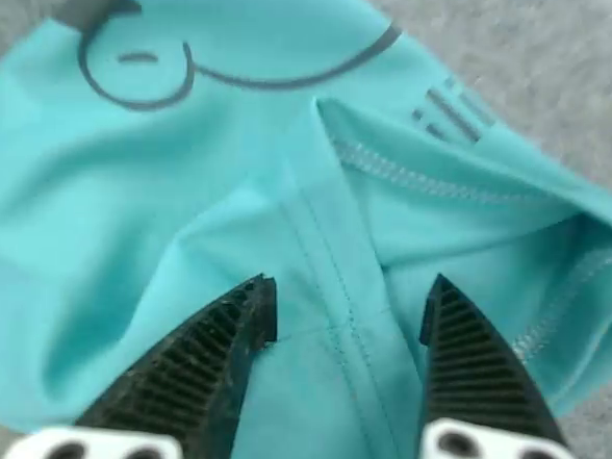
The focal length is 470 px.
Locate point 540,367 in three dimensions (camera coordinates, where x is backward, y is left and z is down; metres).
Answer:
(-0.135, -0.066, 0.039)

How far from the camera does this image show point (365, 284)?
0.452 feet

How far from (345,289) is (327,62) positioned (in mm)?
67

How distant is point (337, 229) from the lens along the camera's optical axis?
0.138 m

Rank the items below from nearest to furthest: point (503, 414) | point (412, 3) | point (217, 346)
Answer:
point (503, 414) → point (217, 346) → point (412, 3)

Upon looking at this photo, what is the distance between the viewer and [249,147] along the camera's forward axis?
0.455ft

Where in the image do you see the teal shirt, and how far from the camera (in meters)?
[182, 192], 0.136 meters

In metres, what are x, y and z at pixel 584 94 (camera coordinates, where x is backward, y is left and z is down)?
(-0.159, -0.093, -0.045)

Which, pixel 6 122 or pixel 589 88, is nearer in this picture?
pixel 6 122

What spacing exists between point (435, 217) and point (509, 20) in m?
0.070

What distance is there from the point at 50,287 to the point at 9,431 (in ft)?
0.171

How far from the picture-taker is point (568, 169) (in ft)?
0.528

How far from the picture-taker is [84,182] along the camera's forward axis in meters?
0.129

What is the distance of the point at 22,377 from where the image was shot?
12.6cm

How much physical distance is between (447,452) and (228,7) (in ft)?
0.400

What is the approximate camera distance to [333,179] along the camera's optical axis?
13.7 centimetres

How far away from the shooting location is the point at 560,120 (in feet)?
0.521

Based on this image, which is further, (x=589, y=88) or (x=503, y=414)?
(x=589, y=88)
